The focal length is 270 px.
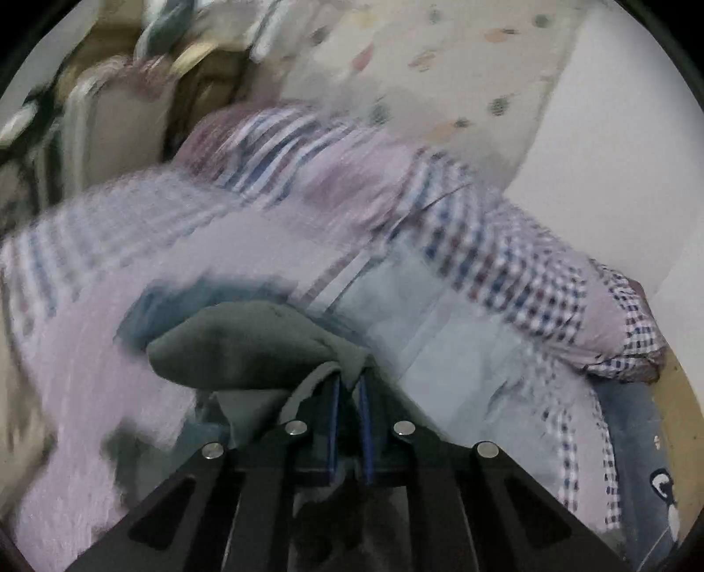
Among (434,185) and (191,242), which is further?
(434,185)

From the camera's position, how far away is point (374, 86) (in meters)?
0.81

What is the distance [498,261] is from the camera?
57.2 cm

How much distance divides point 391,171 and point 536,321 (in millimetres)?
532

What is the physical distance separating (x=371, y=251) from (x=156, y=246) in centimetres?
43.6

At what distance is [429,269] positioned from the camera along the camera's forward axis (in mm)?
464

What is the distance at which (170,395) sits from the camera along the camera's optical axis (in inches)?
9.20

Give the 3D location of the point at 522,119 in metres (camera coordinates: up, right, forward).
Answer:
(0.708, 0.675, 0.684)

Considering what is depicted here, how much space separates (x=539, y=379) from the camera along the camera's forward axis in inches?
20.63

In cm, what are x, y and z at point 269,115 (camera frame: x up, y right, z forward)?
(50.5, -19.9, 57.5)

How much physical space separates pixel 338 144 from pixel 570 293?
0.75 metres

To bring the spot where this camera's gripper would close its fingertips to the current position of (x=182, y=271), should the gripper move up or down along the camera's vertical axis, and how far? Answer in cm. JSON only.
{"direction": "up", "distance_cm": 8.7}

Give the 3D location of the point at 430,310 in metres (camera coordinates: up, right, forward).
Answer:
(-0.007, 0.131, 0.404)

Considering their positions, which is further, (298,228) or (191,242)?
(298,228)

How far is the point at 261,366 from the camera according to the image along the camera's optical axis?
0.405ft

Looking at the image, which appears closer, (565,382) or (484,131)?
(565,382)

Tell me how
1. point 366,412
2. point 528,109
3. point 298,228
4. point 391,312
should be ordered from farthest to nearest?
point 528,109 > point 298,228 > point 391,312 > point 366,412

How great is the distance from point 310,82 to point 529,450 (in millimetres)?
1364

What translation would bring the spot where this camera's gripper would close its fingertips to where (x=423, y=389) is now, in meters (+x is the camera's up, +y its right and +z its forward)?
(-0.064, 0.093, 0.174)

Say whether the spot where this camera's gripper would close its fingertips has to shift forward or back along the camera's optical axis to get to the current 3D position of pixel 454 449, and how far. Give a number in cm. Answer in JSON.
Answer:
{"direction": "back", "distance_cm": 6.1}

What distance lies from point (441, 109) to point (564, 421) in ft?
3.56

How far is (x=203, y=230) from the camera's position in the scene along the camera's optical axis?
1.454ft

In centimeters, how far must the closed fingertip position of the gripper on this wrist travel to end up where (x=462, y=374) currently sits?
25.5

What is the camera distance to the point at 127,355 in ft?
0.77

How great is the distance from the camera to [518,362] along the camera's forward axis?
43.9 cm

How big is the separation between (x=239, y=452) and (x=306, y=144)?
68.7cm

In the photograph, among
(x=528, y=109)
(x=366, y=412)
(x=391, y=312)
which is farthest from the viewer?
(x=528, y=109)
